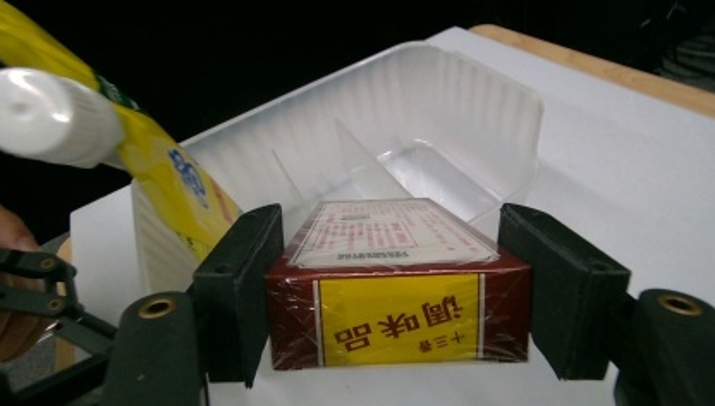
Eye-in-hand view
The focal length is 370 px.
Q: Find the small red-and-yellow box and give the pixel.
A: [399, 313]
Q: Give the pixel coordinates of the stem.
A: not in view
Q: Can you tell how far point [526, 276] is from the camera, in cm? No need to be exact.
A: ~8 centimeters
